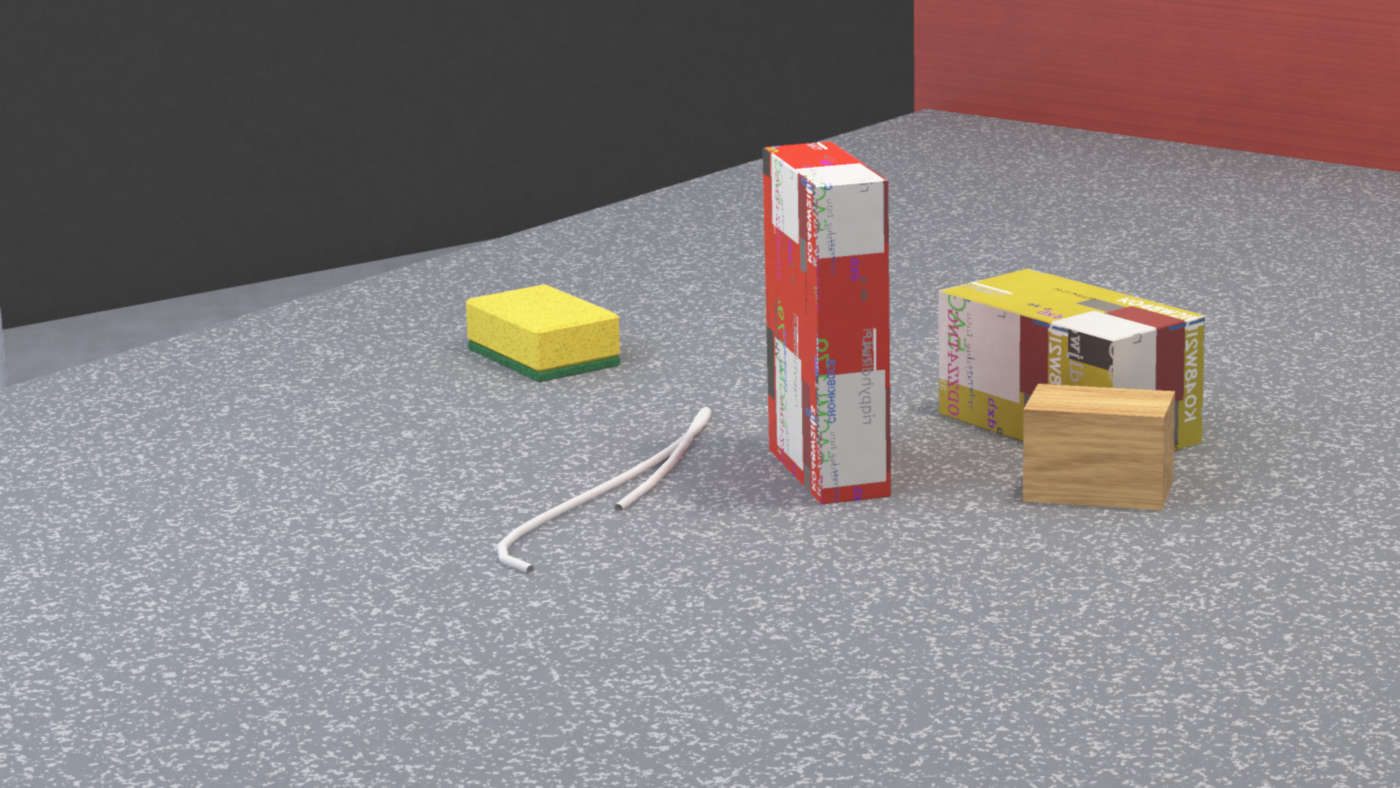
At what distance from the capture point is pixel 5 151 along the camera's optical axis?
15.574ft

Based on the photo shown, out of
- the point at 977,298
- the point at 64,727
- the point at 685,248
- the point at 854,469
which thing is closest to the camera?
the point at 64,727

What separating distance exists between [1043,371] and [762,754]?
428 millimetres

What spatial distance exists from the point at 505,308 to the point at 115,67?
124.40 inches

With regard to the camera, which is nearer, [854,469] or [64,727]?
[64,727]

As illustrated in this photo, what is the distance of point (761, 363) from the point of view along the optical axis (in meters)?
1.793

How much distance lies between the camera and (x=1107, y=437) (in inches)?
59.85

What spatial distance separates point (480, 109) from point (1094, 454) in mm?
3778

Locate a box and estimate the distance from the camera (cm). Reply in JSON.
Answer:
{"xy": [828, 320], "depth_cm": 151.8}

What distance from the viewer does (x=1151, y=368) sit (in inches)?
62.45

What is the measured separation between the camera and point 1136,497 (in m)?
1.525

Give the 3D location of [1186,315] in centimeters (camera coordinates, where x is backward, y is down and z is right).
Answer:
(-160.3, -4.2, 26.1)

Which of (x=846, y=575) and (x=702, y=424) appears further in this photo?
(x=702, y=424)

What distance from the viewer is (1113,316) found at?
160.5 centimetres

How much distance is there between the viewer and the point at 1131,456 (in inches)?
59.83

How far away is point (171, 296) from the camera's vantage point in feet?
16.302

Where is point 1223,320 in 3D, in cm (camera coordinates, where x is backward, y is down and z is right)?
(-185.5, -4.6, 32.5)

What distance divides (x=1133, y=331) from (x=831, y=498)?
185mm
